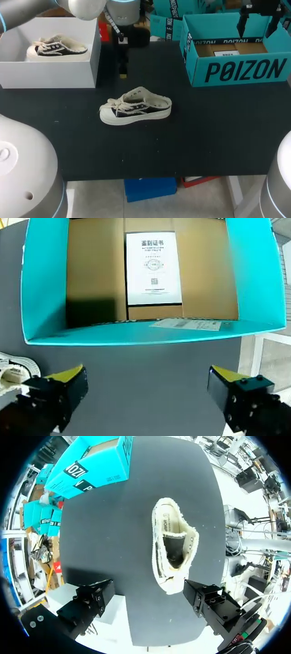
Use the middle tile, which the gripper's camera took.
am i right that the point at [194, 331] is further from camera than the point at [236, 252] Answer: Nope
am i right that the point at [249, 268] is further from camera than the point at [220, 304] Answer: Nope
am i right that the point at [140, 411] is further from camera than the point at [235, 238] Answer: Yep
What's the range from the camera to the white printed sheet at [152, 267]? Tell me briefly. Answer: Estimated at 335 millimeters.
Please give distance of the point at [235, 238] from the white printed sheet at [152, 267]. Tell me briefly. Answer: Around 201 millimeters.
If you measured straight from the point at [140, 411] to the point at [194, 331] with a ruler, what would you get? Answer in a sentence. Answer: It's about 265 millimeters.
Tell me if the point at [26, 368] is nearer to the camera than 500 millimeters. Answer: Yep
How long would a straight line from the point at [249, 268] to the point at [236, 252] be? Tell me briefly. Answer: About 60 millimeters, straight-line.
